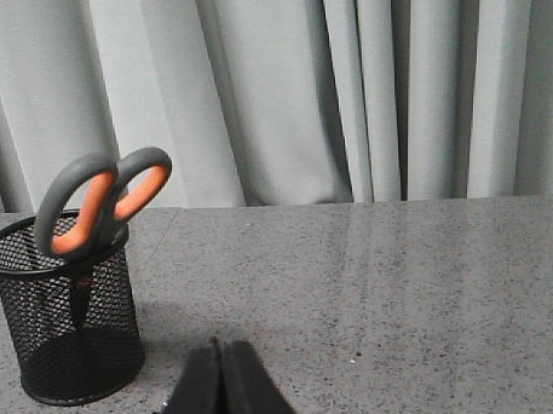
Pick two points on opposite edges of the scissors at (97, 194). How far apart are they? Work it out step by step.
Actual size ≈ 7.2 cm
Edge pixels: (46, 255), (135, 151)
Size in the image = √((135 - 46)² + (255 - 151)²) = 137 px
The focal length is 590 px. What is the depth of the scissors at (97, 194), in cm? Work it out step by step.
Distance from the camera = focal length × actual size / size in the image = 590 × 7.2 / 137 = 31.0 cm
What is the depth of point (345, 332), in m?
0.402
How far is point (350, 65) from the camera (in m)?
0.554
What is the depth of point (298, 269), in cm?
48.9
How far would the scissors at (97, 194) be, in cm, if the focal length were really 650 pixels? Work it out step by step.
Distance from the camera = focal length × actual size / size in the image = 650 × 7.2 / 137 = 34.2 cm
